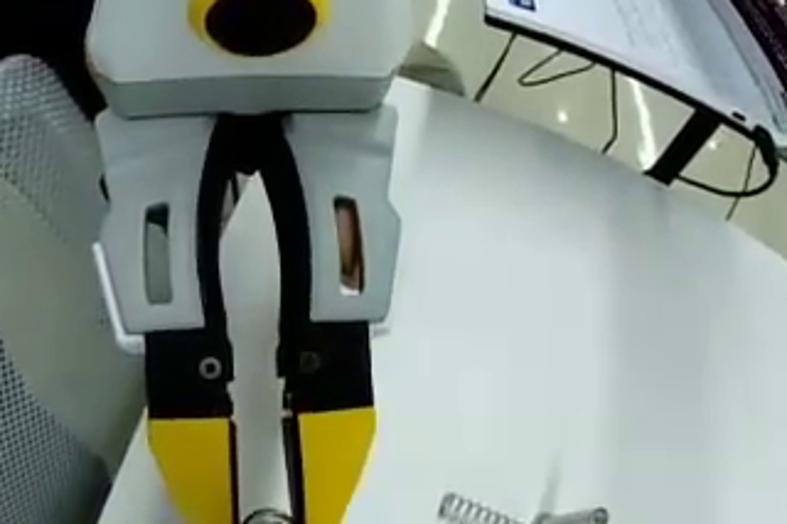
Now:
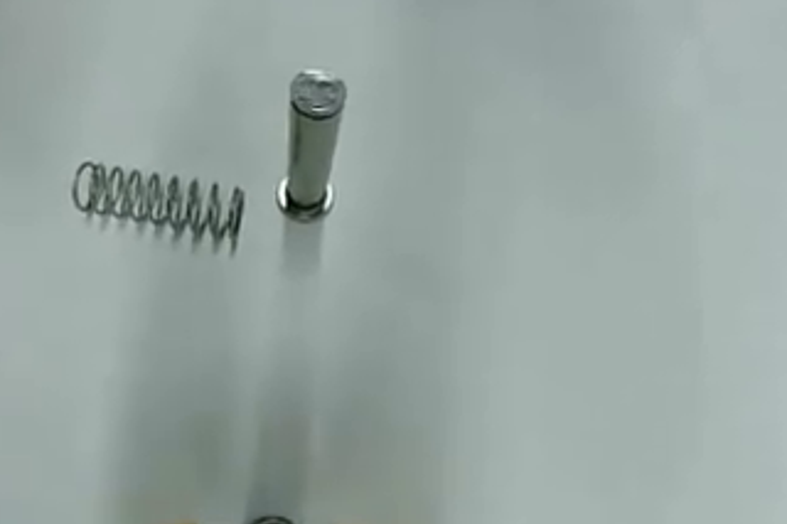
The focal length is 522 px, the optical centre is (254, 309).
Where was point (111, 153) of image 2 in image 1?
[454, 482]
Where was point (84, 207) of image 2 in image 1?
[437, 514]
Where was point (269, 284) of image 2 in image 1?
out of view
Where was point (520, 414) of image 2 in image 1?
out of view
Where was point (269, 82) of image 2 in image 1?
[537, 453]
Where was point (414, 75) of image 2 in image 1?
[603, 458]
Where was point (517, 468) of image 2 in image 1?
out of view
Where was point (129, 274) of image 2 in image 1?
out of view
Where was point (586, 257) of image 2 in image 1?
out of view
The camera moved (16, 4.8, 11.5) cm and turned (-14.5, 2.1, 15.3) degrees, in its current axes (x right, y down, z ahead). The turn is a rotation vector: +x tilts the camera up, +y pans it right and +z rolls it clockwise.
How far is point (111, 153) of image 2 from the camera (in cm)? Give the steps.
In image 1: (454, 482)
Lens distortion: too large to triangulate
Depth ≈ 16.3 cm
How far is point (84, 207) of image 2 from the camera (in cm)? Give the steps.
In image 1: (437, 514)
Lens distortion: too large to triangulate
Depth ≈ 15.9 cm
